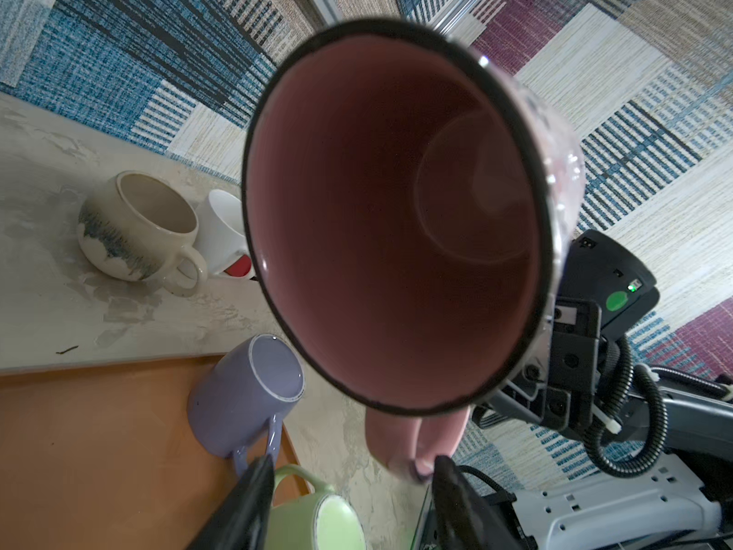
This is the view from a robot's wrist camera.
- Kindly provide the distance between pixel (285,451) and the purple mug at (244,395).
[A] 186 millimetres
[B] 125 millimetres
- [B]
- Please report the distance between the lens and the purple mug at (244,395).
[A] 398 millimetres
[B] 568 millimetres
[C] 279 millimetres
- [C]
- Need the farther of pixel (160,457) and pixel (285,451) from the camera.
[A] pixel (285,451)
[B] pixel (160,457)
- [A]
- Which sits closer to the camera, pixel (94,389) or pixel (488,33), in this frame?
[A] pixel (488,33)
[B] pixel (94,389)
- [B]
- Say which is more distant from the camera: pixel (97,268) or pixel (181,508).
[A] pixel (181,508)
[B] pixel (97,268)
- [B]
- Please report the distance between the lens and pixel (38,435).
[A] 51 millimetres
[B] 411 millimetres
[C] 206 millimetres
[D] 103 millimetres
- [C]
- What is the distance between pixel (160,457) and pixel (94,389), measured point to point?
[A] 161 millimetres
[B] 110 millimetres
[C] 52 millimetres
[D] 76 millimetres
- [D]
